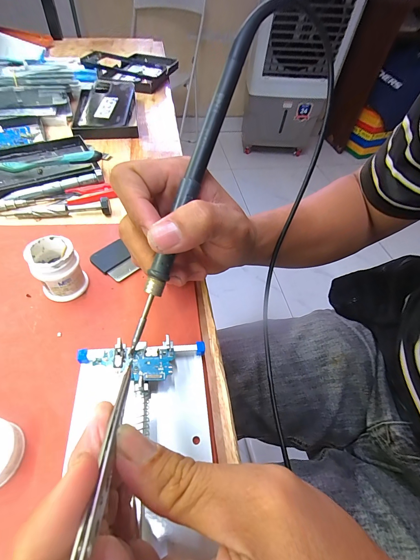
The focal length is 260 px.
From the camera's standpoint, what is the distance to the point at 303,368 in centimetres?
32.7

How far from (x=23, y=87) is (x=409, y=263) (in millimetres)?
624

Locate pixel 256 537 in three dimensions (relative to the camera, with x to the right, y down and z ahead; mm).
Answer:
(14, 77, 75)

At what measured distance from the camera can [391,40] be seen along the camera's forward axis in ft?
4.623

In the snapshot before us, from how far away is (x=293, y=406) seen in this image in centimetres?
32.0

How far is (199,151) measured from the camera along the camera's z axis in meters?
0.163

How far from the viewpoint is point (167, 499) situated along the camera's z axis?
8.5 centimetres

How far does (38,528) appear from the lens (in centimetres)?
6.1

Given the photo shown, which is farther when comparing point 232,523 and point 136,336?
point 136,336

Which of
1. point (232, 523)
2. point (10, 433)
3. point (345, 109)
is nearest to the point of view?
point (232, 523)

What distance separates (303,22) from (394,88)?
0.612 m

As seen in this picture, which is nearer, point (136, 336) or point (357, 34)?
point (136, 336)

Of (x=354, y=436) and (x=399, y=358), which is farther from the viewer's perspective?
(x=354, y=436)

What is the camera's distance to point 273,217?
0.253 metres

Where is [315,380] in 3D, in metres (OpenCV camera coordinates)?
(0.125, 0.123, 0.326)

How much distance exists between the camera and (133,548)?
3.84 inches

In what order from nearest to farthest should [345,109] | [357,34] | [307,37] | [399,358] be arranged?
[399,358] < [307,37] < [357,34] < [345,109]

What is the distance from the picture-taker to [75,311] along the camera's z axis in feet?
0.640

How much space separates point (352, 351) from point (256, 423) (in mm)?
146

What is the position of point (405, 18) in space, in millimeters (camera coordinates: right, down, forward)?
(859, -1159, 1359)

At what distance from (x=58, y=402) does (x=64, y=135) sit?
0.428 metres

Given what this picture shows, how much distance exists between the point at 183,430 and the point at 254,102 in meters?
1.804

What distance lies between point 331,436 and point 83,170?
1.499 feet
